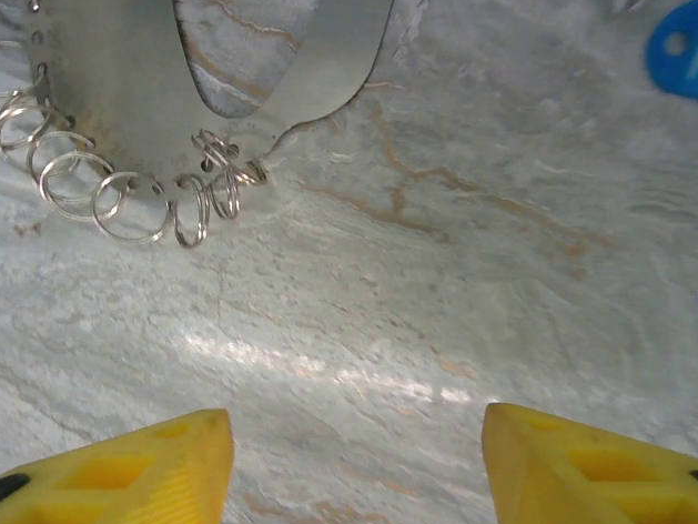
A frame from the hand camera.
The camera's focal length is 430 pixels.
For this image, determine the depth of the blue key near (x=680, y=47). Answer in cm. Roughly is fine. Tell me briefly. 11 centimeters.
how far the blue key near (x=680, y=47) from the point at (x=95, y=474)
Answer in cm. Roughly is fine. Tell me briefly. Best guess: 16 centimeters.
what is distance of the point at (x=385, y=410) to the camera
Answer in cm. Roughly is fine. Answer in a sentence. The camera is 14 centimeters from the point at (x=385, y=410).
is the point at (x=295, y=336) further away than 20 centimeters from cam
True or false? False
What distance separates the point at (x=280, y=491) from the camera? Answer in cm. Roughly is fine. Tell me briefly. Close to 15 centimeters.
camera to the point at (x=62, y=220) distance pls
Answer in cm. Roughly is fine. Tell me briefly. 15 centimeters or so.
Which has more distance from the camera: the point at (x=95, y=474) or the point at (x=626, y=106)? Answer in a sentence. The farther one is the point at (x=626, y=106).
